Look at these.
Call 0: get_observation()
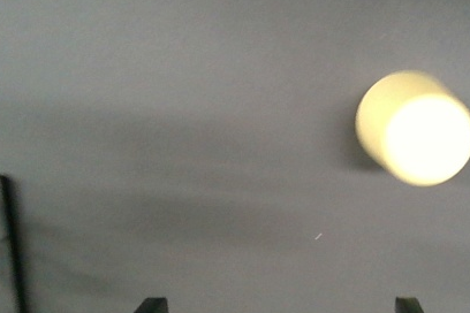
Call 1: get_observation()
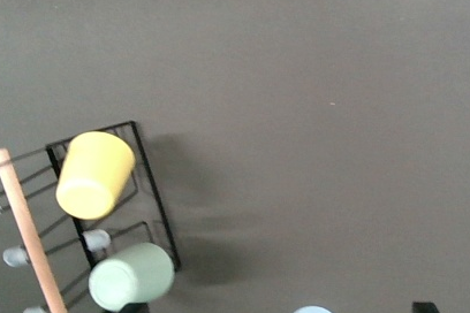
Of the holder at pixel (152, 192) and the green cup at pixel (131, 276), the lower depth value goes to the green cup.
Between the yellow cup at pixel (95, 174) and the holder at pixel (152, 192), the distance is 15.8 cm.
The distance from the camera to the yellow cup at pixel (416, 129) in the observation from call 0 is 27.6 cm.
